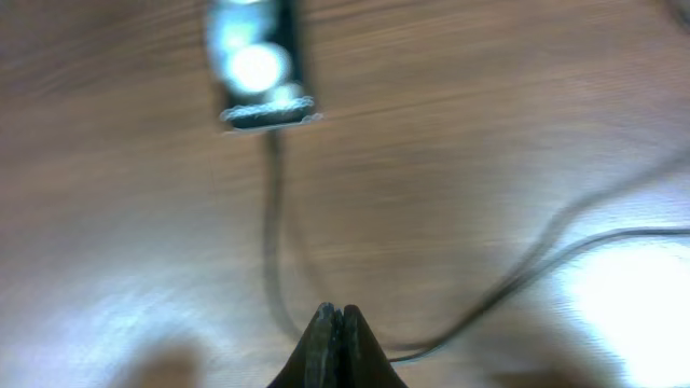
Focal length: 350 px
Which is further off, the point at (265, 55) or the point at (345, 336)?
The point at (265, 55).
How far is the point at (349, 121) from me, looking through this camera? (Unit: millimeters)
258 millimeters.
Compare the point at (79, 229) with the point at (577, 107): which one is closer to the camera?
The point at (577, 107).
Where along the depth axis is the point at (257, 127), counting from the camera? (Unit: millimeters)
263 millimeters.
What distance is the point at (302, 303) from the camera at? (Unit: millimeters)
281 millimeters.
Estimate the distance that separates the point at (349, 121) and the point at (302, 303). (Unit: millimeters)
148 millimeters.
